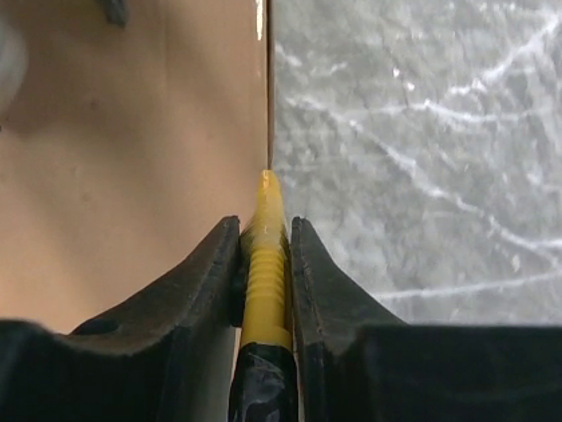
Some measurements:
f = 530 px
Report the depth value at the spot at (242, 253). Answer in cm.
13.0 centimetres
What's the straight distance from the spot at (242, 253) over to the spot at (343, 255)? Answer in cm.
17.5 centimetres
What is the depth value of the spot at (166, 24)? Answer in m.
0.204 metres
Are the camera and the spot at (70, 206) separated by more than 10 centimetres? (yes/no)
yes
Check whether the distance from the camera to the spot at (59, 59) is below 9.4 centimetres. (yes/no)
no
